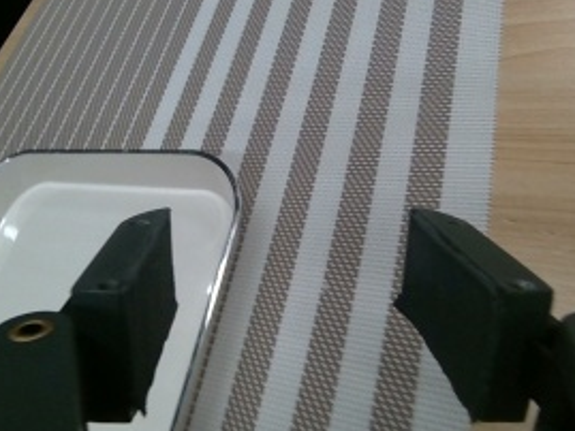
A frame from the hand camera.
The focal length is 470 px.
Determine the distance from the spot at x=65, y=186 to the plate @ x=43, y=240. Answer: 2.9cm
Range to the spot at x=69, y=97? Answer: 25.8cm
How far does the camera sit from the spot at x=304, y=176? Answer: 18.0cm
